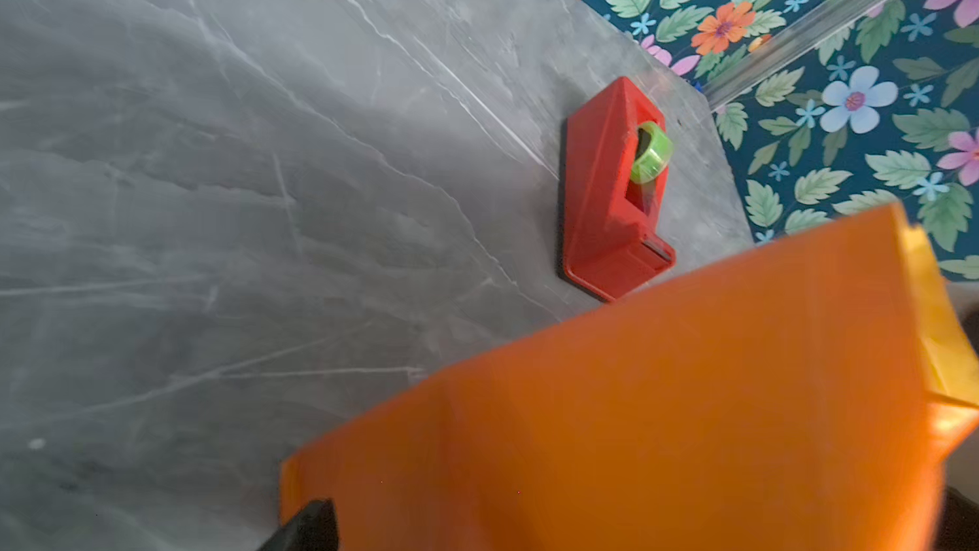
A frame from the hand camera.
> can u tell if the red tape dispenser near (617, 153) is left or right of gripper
Right.
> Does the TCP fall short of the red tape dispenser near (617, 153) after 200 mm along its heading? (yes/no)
Yes.
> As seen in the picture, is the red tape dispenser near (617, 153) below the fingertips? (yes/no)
No.
